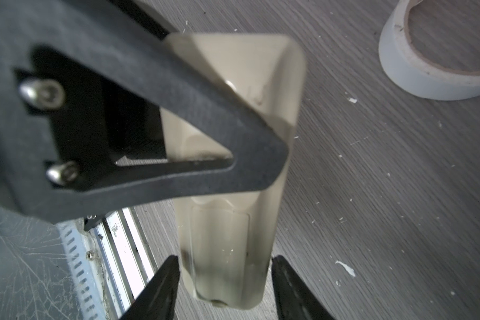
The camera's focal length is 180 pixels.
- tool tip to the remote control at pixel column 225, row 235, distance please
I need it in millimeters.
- approximately 30 mm
